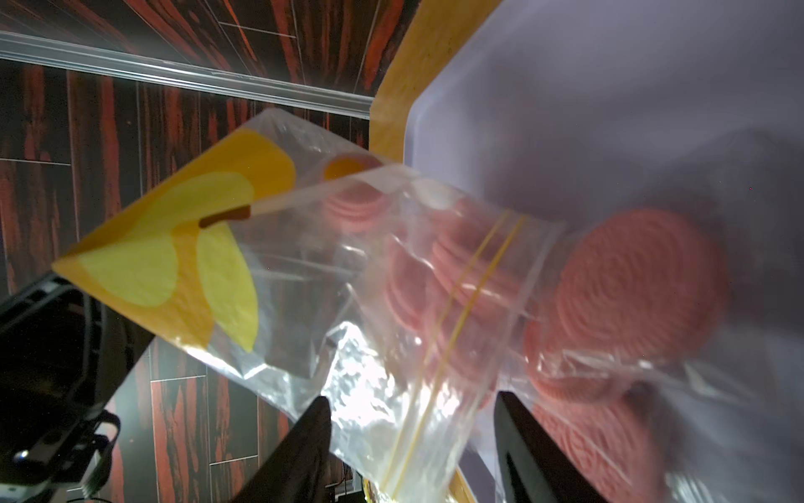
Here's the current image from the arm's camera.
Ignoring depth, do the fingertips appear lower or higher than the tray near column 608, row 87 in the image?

Lower.

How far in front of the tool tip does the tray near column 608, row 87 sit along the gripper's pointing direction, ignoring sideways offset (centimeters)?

Approx. 6.0 centimeters.

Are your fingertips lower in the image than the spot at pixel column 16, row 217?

Yes.

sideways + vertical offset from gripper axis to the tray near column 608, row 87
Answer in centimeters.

Right by 7.6 centimeters / up by 9.2 centimeters.

